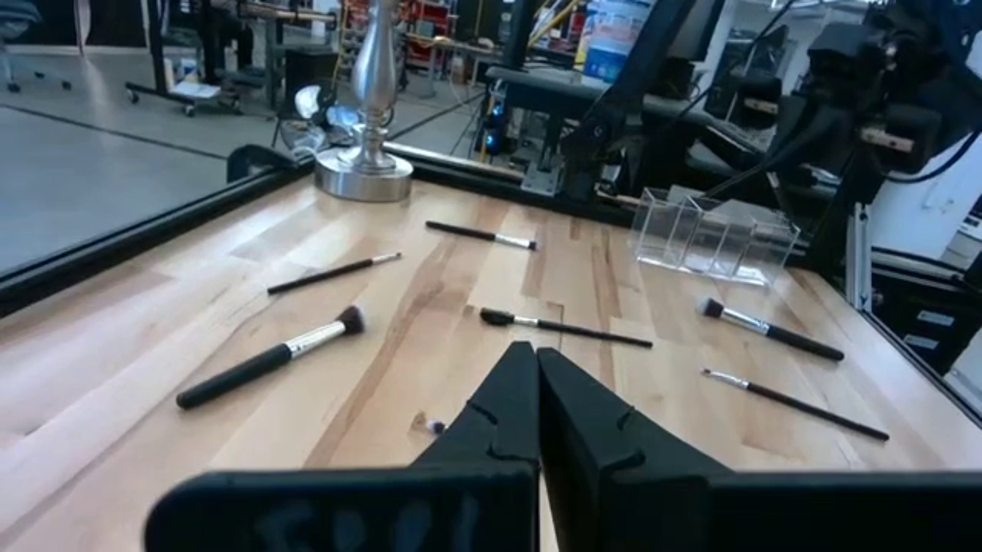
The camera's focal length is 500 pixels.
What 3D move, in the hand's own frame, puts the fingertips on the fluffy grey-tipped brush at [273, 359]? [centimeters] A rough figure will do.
It's 14 cm to the left, 8 cm down and 16 cm forward in the gripper's frame.

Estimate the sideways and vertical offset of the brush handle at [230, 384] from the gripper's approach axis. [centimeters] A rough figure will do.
The sideways and vertical offset from the gripper's axis to the brush handle at [230, 384] is 15 cm to the left and 9 cm down.

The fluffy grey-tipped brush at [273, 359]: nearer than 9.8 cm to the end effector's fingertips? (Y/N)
N

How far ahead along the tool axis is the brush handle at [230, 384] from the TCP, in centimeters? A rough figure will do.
13 cm along the approach axis.

